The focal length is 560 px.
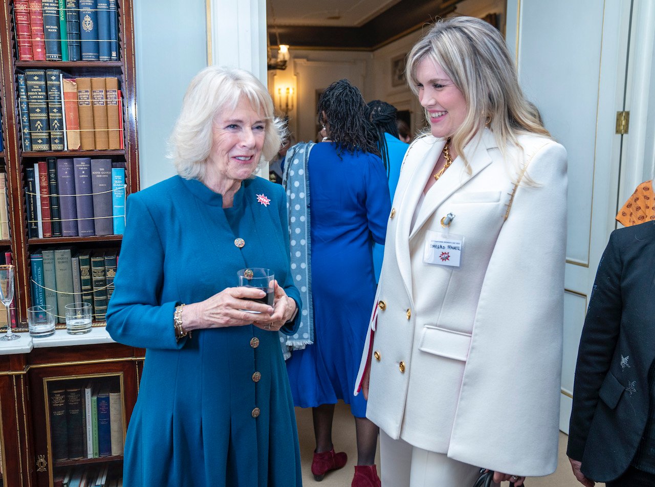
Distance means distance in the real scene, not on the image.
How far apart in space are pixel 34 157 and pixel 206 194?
1.35 metres

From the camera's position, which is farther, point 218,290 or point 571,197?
point 571,197

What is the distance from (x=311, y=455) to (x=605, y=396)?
210cm

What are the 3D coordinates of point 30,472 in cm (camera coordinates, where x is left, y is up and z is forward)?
(120, -93, 228)

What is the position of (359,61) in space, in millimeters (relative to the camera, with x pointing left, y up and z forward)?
(-533, 3031, 9367)

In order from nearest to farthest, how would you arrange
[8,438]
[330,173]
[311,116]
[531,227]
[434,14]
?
1. [531,227]
2. [8,438]
3. [330,173]
4. [434,14]
5. [311,116]

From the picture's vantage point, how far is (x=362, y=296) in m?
2.73

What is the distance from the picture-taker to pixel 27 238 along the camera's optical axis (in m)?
2.37

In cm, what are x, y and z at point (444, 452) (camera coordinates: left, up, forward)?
(-28, -49, 133)

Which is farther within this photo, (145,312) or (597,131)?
(597,131)

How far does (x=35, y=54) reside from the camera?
231 cm

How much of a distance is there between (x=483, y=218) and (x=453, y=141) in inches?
8.6

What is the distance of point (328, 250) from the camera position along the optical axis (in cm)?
272

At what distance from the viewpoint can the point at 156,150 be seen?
248 cm

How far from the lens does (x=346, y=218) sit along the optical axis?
270 centimetres

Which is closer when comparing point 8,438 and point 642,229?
point 642,229

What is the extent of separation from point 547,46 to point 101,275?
279cm

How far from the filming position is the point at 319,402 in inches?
111

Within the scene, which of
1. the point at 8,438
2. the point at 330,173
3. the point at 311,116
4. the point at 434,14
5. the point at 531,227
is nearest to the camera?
the point at 531,227

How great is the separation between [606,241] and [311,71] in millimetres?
7358

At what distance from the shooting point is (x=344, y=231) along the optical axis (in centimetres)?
271

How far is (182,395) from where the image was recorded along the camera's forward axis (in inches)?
54.9

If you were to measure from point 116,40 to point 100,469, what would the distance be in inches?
72.4
